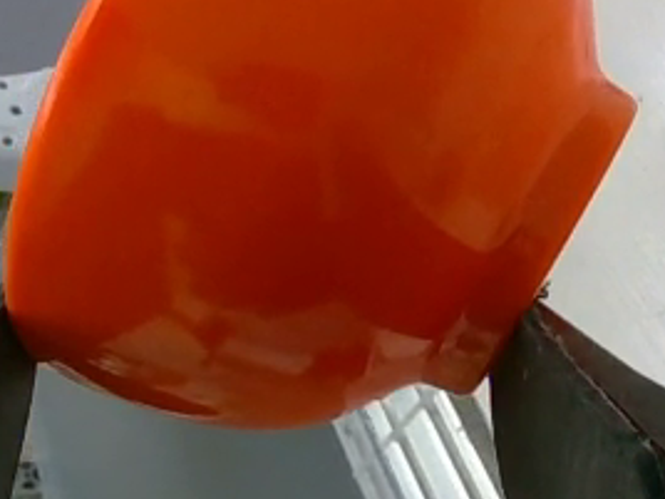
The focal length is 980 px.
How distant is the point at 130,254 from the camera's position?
114 mm

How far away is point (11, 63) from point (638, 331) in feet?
2.163

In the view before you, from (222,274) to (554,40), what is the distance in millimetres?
51

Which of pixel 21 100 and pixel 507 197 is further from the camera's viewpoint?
pixel 21 100

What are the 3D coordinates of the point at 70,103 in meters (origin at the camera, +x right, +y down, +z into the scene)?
(-0.030, -0.017, 0.109)

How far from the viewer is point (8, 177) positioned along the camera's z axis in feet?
1.773

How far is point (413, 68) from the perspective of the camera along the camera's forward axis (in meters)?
0.113

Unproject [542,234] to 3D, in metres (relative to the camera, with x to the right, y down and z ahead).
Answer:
(0.027, -0.002, 0.127)

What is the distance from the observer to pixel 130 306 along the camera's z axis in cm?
11.8

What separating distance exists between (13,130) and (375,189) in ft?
1.477

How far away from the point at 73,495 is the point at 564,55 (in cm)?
84.4

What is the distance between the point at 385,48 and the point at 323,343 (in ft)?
0.123

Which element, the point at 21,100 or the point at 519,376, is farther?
the point at 21,100

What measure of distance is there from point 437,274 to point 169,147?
0.037 metres

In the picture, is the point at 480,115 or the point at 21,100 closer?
the point at 480,115

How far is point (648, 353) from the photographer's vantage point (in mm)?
430

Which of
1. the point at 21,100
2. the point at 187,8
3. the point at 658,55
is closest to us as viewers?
the point at 187,8

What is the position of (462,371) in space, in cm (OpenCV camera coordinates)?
(1.7, 1.6, 13.4)

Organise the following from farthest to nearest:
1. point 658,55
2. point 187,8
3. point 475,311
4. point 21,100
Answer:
point 21,100 > point 658,55 > point 475,311 > point 187,8

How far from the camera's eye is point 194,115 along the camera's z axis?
4.26 inches

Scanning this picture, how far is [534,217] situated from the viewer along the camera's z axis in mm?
125

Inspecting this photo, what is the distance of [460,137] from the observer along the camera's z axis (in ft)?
0.380

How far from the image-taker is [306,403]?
0.435ft
